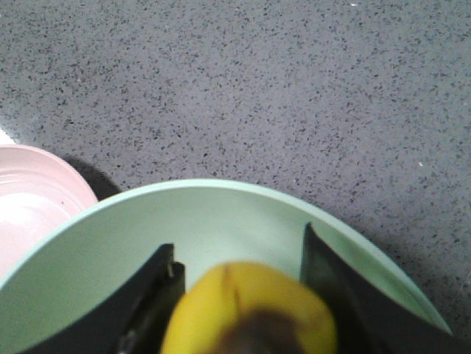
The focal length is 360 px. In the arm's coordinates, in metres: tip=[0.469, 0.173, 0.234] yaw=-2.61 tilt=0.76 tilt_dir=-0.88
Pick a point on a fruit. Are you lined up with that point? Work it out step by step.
Fruit: at (250, 310)
Spot straight below the gripper: (242, 268)
Offset right in the picture: about 0.006 m
Offset up in the picture: about -0.013 m
Picture right, in the arm's axes = (cos(yaw), sin(yaw)) = (cos(-2.61), sin(-2.61)) = (-0.862, -0.507)
Picture up, in the arm's axes = (-sin(yaw), cos(yaw)) = (0.507, -0.862)
Move = offset right * picture right + offset up * picture up = 0.006 * (-0.862, -0.507) + (-0.013) * (0.507, -0.862) = (-0.012, 0.008) m
Target = tip + move = (0.469, 0.173) + (-0.012, 0.008) = (0.457, 0.181) m
Distance to move = sqrt((-0.012)^2 + 0.008^2) = 0.014 m
Lined up (within 0.02 m)? 0.014 < 0.02, so yes
